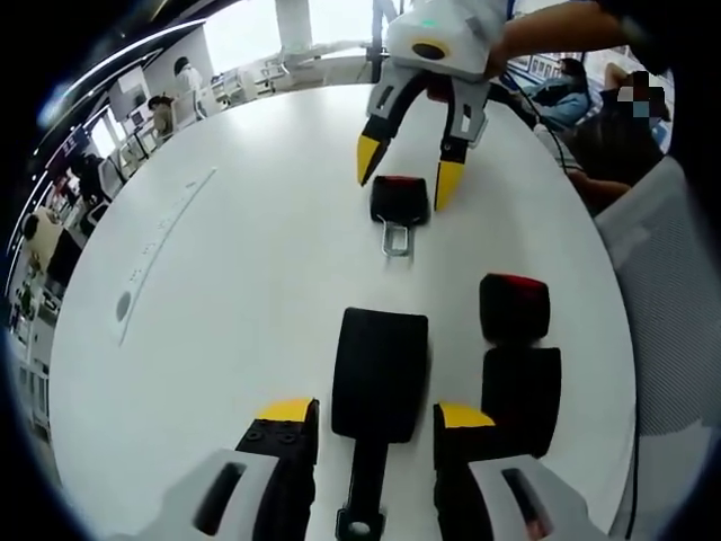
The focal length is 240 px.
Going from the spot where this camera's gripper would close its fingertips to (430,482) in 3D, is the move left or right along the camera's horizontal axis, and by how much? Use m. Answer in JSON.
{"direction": "right", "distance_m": 0.034}

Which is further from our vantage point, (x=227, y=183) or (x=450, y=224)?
(x=227, y=183)

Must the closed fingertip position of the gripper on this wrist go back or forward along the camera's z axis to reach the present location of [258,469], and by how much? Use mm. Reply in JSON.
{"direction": "back", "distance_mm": 64}

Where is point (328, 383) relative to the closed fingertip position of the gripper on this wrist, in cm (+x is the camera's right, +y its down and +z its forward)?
(-3.2, 0.3, 3.1)

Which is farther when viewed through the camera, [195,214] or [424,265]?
[195,214]

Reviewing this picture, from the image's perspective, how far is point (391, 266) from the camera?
18.6cm

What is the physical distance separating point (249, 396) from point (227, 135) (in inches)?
20.77

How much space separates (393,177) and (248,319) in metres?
0.171

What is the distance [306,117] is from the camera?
1.162 ft

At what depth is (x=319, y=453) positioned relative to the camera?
0.404 ft

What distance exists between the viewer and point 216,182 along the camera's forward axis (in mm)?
270

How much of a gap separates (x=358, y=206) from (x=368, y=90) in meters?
0.463

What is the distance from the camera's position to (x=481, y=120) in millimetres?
145

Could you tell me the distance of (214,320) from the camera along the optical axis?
0.169m

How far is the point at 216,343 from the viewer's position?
15.9 centimetres

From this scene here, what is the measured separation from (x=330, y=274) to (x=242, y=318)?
0.080 meters

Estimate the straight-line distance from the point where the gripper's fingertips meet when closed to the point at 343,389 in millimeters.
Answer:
20

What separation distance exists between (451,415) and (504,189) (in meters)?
0.254

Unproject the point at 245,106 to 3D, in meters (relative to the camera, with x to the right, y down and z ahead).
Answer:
(-0.389, -0.563, 0.488)

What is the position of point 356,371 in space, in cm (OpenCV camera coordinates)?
(-0.8, 4.3, 12.2)

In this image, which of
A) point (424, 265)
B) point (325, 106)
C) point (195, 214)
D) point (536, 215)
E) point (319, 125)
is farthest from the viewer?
point (325, 106)

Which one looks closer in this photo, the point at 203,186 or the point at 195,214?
the point at 195,214

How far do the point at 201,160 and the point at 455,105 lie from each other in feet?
1.485

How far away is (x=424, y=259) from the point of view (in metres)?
0.188

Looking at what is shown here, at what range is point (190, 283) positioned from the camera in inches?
7.39

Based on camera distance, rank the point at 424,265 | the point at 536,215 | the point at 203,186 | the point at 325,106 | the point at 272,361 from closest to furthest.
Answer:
1. the point at 272,361
2. the point at 424,265
3. the point at 536,215
4. the point at 203,186
5. the point at 325,106

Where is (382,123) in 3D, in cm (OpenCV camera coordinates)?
(0.9, -14.6, 17.1)
